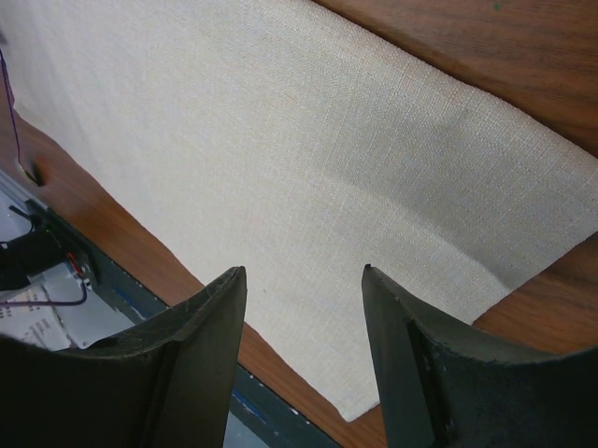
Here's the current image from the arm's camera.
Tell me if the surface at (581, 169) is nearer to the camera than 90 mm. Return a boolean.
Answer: false
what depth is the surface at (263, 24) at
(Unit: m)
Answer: about 0.173 m
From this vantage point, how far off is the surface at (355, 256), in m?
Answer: about 0.206 m
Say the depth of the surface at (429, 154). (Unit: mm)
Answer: about 153 mm
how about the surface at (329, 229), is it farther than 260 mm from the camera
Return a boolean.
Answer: false
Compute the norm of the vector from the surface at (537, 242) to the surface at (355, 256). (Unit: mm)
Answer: about 90 mm
